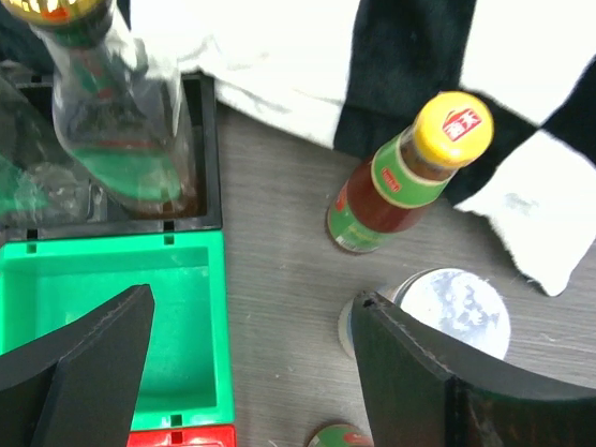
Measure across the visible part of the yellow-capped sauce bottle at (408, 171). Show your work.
Real size ≈ 3.9 cm
Opposite edges: (383, 146), (435, 199)
Apparent size = √((435 − 383)² + (199 − 146)²) = 74 px
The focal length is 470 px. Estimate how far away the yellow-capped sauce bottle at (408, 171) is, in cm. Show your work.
Distance = focal length × real size ÷ apparent size = 470 × 3.9 ÷ 74 = 24.8 cm
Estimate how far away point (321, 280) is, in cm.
37.8
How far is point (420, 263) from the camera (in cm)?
38.3
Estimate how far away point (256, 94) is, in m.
0.313
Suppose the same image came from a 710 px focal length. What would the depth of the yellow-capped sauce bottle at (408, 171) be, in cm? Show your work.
Distance = focal length × real size ÷ apparent size = 710 × 3.9 ÷ 74 = 37.4 cm
